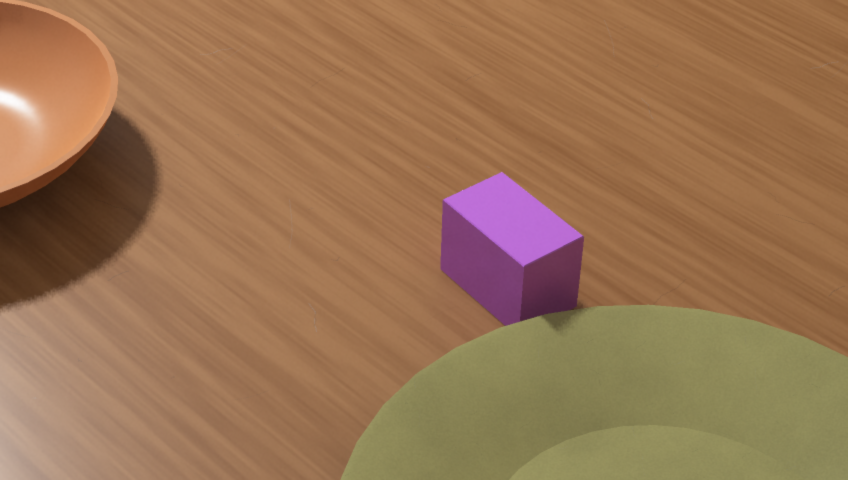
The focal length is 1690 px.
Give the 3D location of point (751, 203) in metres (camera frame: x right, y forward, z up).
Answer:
(0.134, 0.695, 0.015)

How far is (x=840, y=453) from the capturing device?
1.893 feet

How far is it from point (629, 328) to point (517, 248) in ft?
0.163

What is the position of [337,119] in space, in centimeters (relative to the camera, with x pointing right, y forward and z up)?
(-3.7, 73.3, 5.2)

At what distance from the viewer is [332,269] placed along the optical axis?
2.159 ft

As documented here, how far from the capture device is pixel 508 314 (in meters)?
0.630

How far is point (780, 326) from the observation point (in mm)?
639

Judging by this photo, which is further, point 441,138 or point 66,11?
point 66,11

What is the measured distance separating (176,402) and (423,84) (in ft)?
0.712

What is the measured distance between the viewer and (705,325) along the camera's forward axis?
2.011ft

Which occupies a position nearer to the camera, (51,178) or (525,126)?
(51,178)

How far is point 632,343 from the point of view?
1.998ft

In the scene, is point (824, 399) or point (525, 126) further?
point (525, 126)

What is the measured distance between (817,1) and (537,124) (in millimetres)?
174

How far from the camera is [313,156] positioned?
2.338 ft

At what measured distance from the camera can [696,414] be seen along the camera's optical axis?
1.949 feet

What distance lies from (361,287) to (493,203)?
6.1 centimetres
